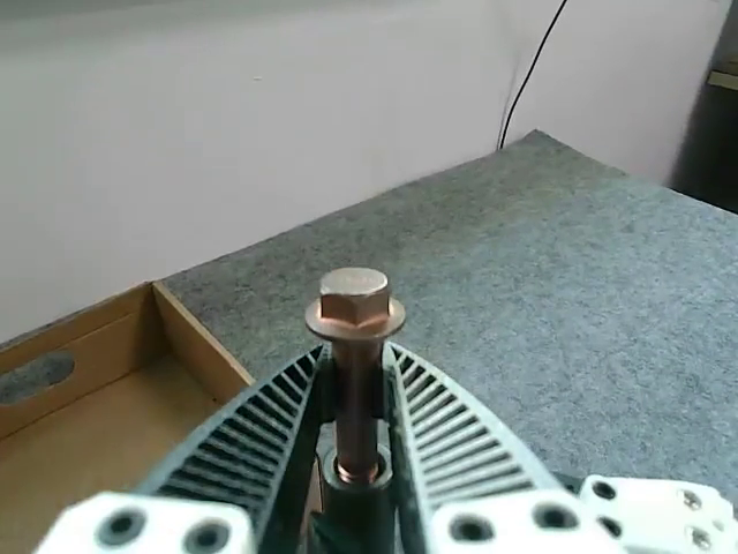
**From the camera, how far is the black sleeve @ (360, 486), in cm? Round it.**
12

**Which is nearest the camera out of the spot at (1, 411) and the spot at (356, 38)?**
spot at (1, 411)

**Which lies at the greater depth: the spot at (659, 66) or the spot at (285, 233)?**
spot at (659, 66)

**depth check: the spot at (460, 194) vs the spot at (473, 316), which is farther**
spot at (460, 194)

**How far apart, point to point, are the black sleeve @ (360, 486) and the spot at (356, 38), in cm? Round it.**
42

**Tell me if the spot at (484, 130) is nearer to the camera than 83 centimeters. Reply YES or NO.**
YES.

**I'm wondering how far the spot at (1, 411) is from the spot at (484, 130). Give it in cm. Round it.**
54

